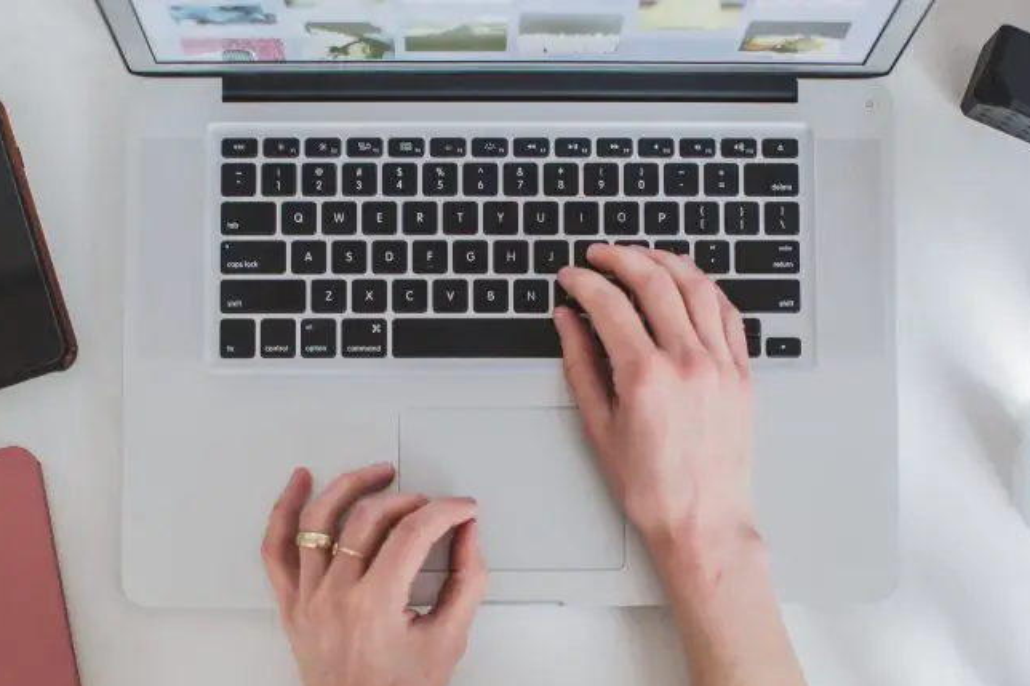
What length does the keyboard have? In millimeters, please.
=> 280 mm
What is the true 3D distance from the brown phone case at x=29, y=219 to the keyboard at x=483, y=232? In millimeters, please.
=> 222 mm
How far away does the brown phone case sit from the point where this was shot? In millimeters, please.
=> 899 mm
